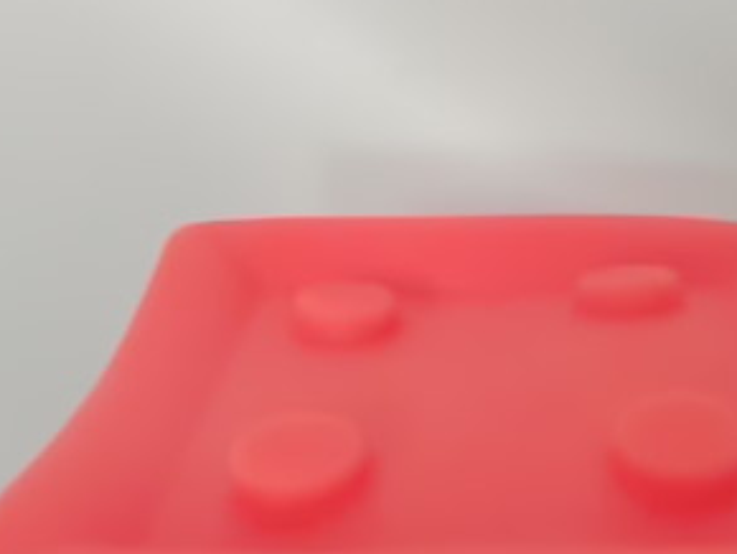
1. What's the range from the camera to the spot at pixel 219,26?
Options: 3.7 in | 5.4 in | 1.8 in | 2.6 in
5.4 in
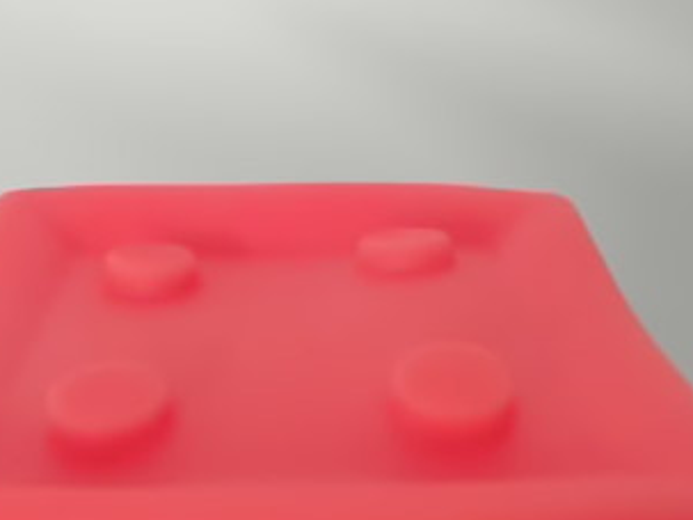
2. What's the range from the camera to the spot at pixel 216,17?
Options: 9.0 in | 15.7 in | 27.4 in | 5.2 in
9.0 in
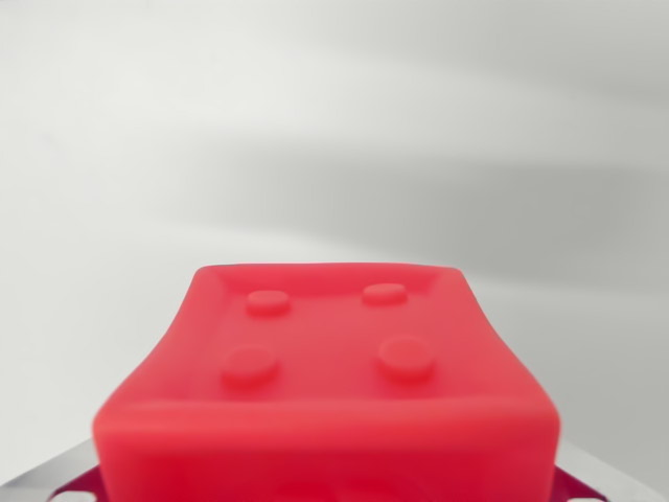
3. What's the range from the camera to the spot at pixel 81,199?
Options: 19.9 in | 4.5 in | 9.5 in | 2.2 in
9.5 in
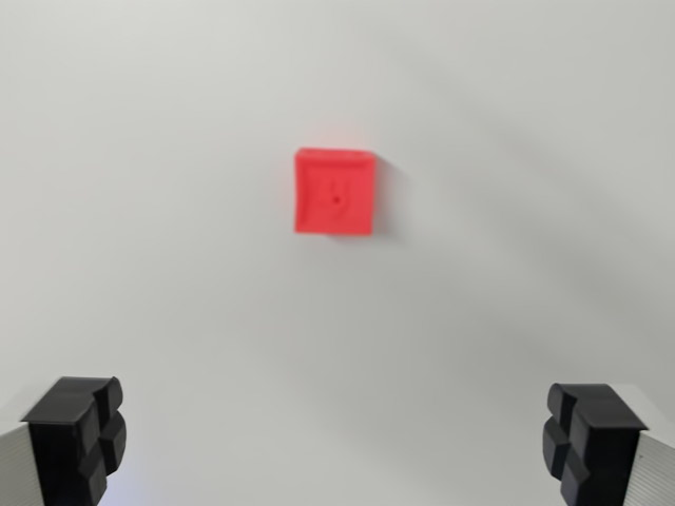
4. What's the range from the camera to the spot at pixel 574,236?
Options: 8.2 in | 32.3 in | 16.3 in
16.3 in
